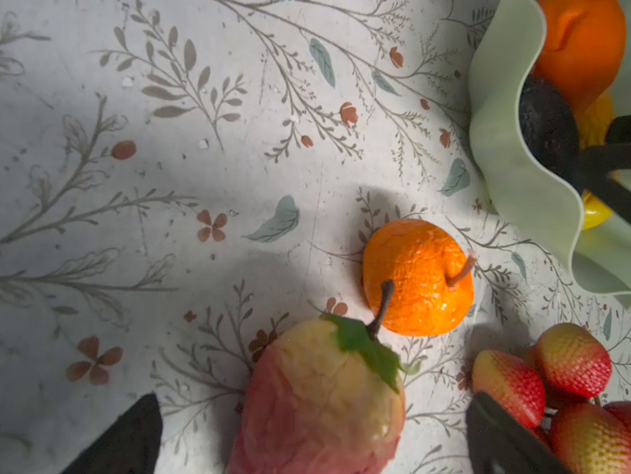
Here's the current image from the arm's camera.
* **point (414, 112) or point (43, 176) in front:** point (43, 176)
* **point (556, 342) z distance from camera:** 193 mm
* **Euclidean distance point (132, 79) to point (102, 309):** 74 mm
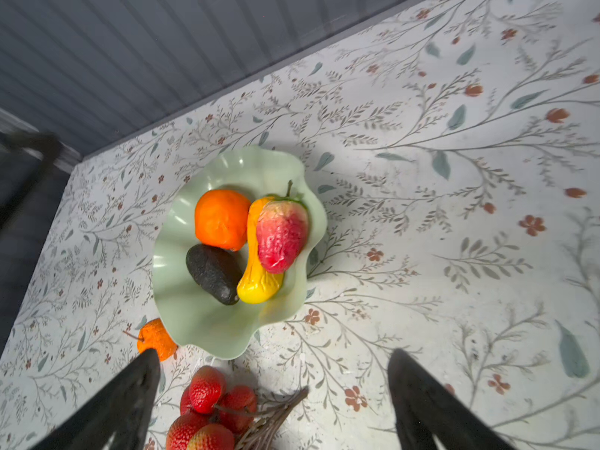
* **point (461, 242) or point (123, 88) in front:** point (461, 242)
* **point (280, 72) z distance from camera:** 434 mm
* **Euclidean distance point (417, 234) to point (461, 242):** 35 mm
